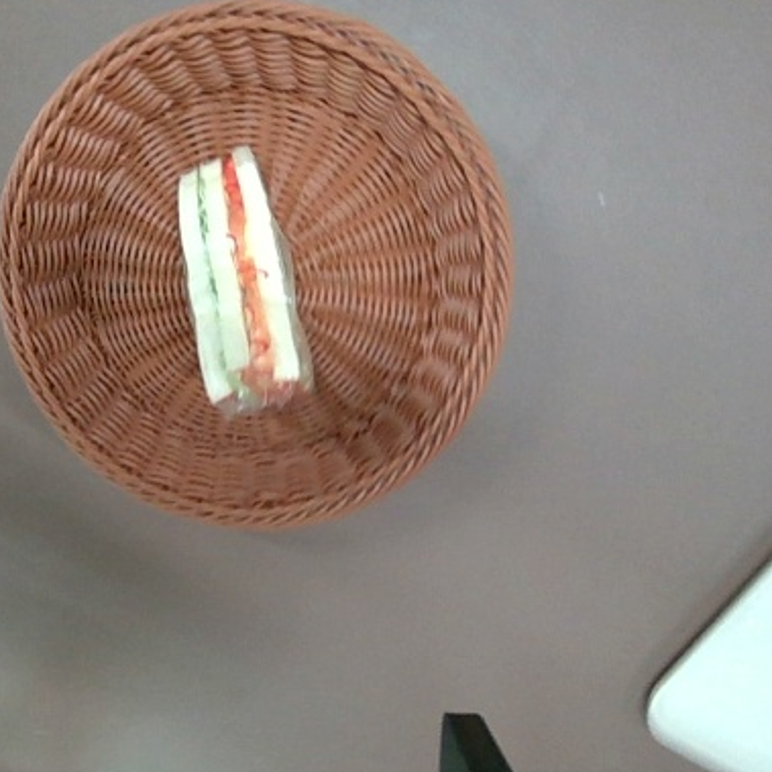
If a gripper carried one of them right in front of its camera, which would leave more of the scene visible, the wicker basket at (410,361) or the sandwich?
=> The sandwich
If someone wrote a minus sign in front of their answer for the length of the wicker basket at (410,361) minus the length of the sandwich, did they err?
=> Yes
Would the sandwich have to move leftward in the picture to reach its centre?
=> No
